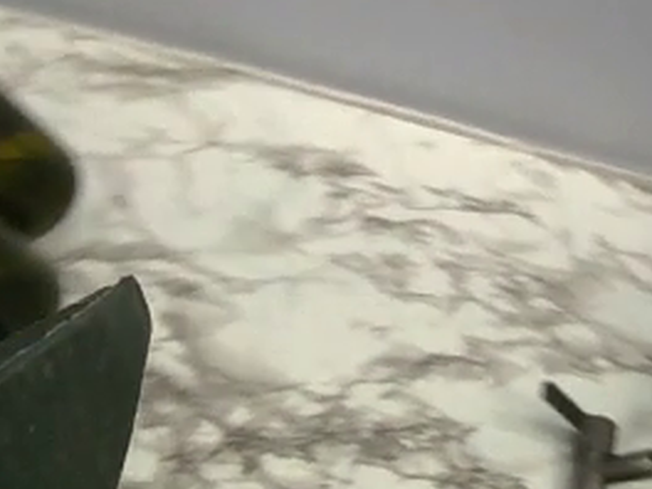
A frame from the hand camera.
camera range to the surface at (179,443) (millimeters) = 607
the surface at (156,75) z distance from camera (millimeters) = 778
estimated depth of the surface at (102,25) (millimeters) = 792
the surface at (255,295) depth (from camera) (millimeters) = 685
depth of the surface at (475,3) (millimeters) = 765
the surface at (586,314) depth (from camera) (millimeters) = 766
